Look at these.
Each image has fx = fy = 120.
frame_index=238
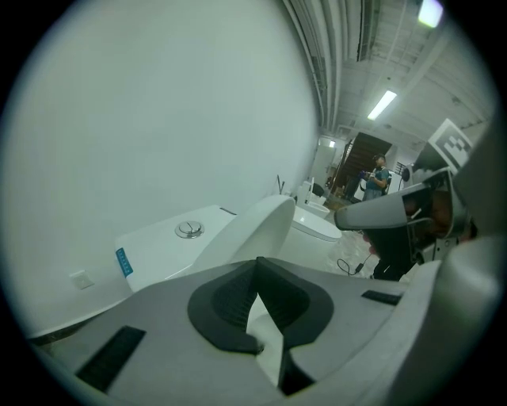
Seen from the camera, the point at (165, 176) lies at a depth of forty-three centimetres.
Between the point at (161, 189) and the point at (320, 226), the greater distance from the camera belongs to the point at (320, 226).
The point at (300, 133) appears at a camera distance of one hundred seventy-five centimetres.
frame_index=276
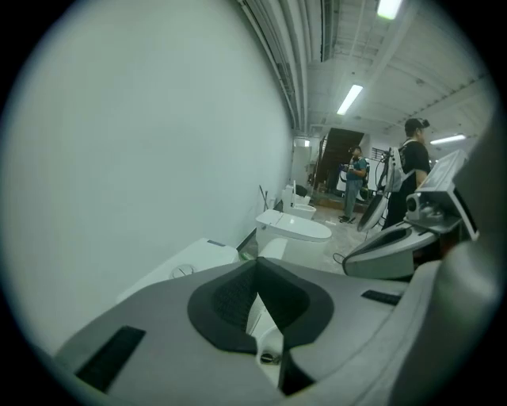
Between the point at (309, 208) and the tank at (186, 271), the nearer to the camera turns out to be the tank at (186, 271).
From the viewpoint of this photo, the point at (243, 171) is one hundred eleven centimetres away.
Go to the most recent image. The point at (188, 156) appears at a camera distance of fifty-four centimetres.
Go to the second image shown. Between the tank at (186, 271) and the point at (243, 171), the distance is ninety-eight centimetres.
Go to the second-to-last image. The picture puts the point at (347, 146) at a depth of three hundred fifty-eight centimetres.
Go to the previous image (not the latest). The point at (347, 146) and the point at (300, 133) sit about three hundred thirty-eight centimetres from each other.
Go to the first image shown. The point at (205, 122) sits forty-nine centimetres from the camera.
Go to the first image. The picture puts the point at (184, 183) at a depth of fifty-two centimetres.
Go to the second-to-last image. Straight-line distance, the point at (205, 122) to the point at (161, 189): thirty-seven centimetres.
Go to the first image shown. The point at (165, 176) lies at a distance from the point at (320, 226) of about one hundred eight centimetres.
